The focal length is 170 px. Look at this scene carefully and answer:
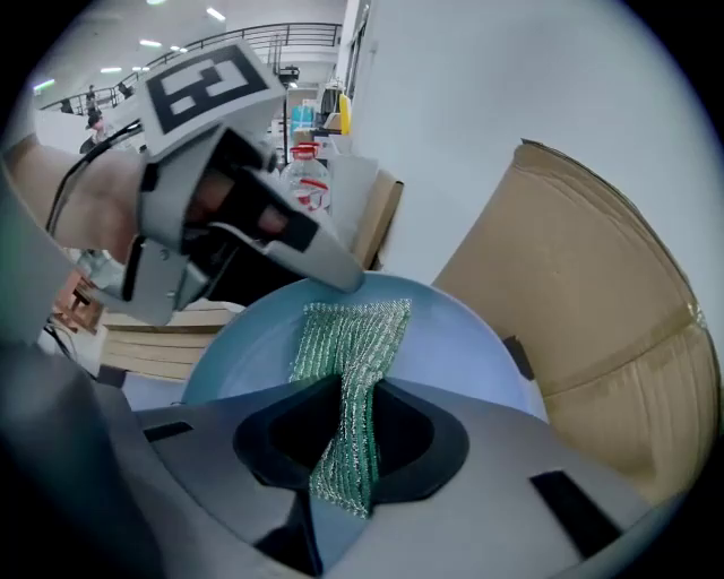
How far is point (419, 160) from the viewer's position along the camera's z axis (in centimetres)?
43.1

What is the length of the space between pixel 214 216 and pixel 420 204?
510 millimetres

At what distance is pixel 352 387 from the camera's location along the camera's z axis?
0.094 metres

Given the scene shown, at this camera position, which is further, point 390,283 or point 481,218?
point 481,218

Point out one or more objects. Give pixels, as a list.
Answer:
- scrubber (351,338)

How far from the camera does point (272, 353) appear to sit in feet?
0.407

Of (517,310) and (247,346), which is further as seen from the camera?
(517,310)

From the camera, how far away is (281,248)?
81 millimetres

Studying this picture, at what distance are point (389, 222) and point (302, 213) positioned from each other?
0.637 metres

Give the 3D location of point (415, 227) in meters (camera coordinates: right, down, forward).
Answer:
(0.165, -0.189, 0.490)

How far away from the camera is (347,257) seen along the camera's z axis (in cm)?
10.7

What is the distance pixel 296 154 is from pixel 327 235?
0.791 m

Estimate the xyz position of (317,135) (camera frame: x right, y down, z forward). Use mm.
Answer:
(-413, -1447, 1248)

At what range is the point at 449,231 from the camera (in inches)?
13.70

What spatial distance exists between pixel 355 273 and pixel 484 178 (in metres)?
0.322

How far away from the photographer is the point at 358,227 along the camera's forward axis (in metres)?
0.863

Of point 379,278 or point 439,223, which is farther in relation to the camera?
point 439,223

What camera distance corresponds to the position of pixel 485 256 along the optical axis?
256 millimetres
